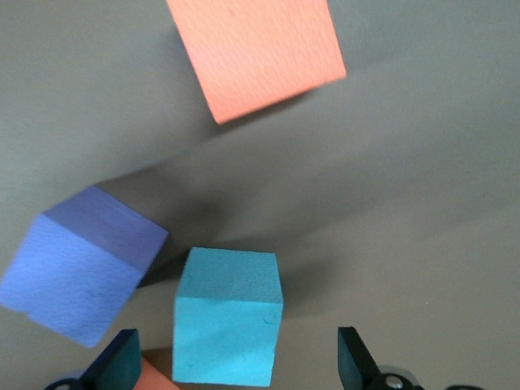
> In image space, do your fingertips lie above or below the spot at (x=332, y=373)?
Above.
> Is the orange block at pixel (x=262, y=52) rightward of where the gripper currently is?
Yep.
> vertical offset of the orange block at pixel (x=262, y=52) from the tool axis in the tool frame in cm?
Up 12.7 cm.
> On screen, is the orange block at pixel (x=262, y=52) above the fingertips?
Yep.
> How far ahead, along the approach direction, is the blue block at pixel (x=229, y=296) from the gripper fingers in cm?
2.1 cm.
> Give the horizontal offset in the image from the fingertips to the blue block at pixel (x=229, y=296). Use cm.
Left 0.6 cm.
